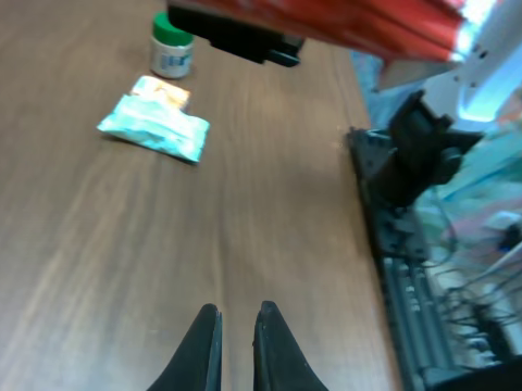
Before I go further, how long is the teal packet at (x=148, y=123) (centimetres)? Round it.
13
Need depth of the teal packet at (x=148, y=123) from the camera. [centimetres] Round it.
47
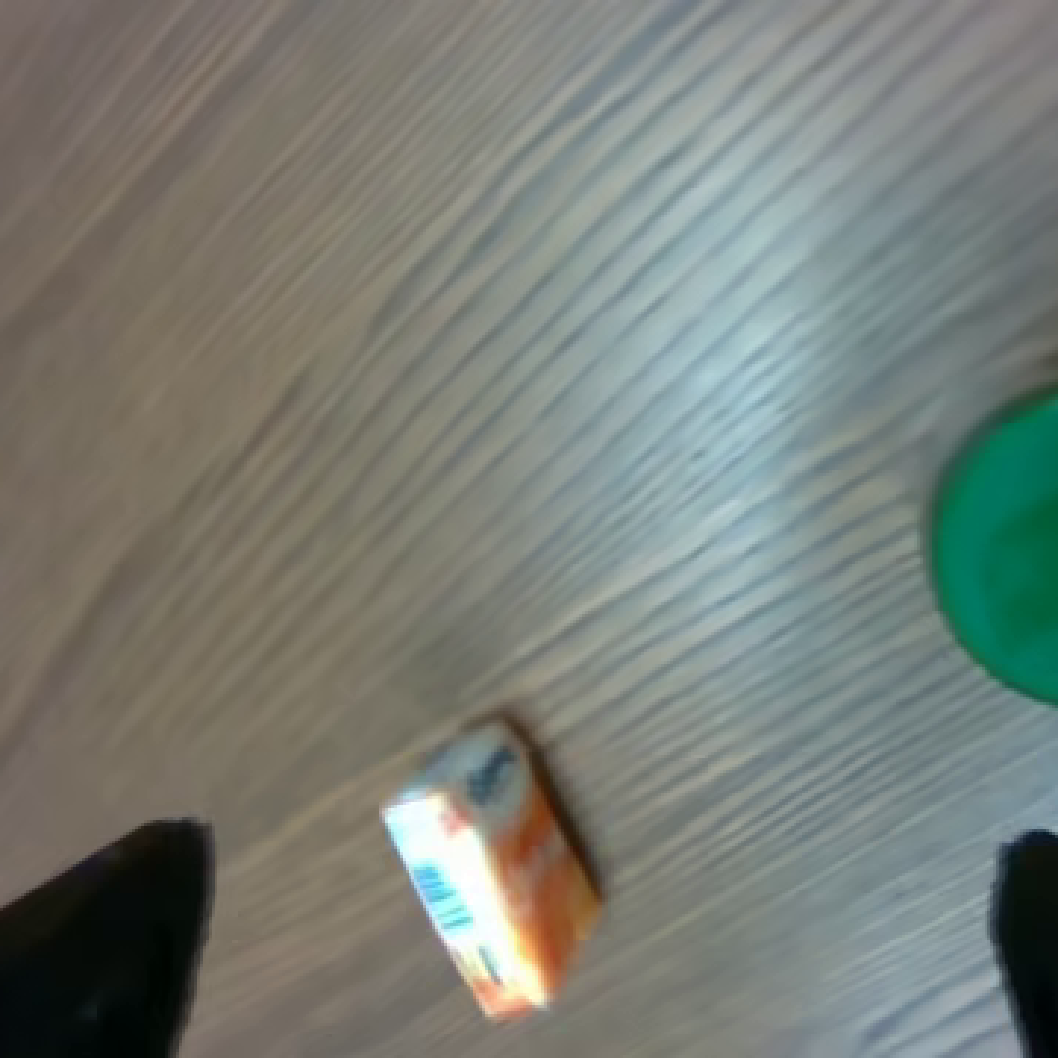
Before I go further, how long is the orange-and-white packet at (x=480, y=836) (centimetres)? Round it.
8
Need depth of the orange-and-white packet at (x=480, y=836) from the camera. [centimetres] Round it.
28
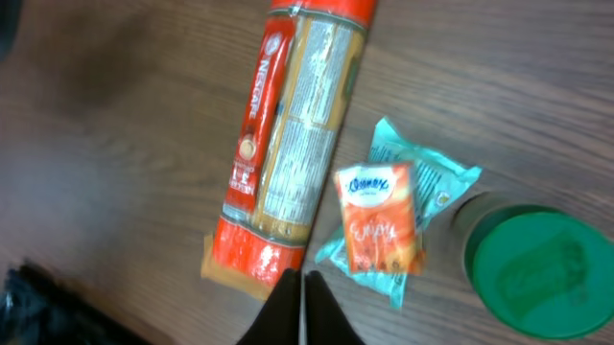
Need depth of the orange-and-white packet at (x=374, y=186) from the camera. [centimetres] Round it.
20
